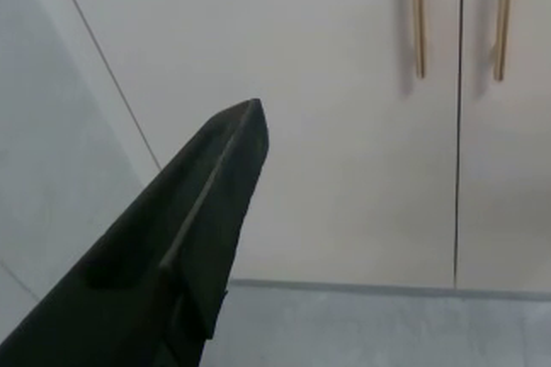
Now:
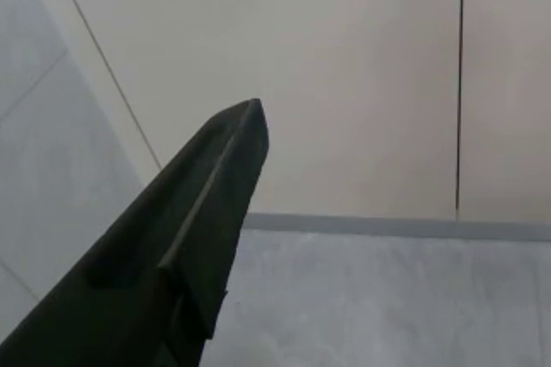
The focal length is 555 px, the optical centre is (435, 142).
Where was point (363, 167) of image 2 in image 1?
[373, 248]
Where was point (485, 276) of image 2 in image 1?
[479, 331]
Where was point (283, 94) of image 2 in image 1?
[307, 195]
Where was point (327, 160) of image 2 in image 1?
[343, 243]
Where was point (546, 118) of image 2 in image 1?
[529, 214]
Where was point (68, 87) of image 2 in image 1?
[128, 194]
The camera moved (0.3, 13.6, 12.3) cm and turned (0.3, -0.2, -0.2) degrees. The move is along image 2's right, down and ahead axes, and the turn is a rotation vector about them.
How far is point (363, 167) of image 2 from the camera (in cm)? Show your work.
Match in image 1: (373, 248)
Lens distortion: small
Without the rotation = (373, 248) rotated by (-0.3, 0.2, 0.2) degrees = (375, 251)
Disparity in y = 251 - 167 = 84 px
Pixels from centre = 251 - 142 = 109 px
Depth = (focal length * move down - pixels from centre * move ahead) / disparity = (555 * 13.6 - 109 * 12.3) / 84 = (7548 - 1340.7) / 84 = 6207.3 / 84 = 73.9 cm
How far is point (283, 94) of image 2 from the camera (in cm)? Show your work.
Match in image 1: (307, 195)
Lens distortion: small
Without the rotation = (307, 195) rotated by (-0.3, 0.2, 0.2) degrees = (309, 197)
Disparity in y = 197 - 94 = 103 px
Pixels from centre = 197 - 142 = 55 px
Depth = (focal length * move down - pixels from centre * move ahead) / disparity = (555 * 13.6 - 55 * 12.3) / 103 = (7548 - 676.5) / 103 = 6871.5 / 103 = 66.7 cm
